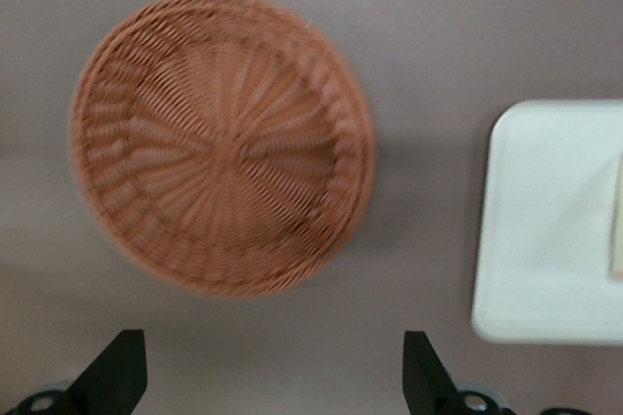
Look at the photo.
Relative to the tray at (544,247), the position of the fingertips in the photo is lower.
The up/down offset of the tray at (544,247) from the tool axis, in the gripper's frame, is 5.4 cm down.
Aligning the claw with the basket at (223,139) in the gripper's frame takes 7.6 cm to the left and 6.1 cm up.
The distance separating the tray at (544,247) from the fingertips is 40.7 cm.
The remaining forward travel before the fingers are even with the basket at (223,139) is 30.1 cm.
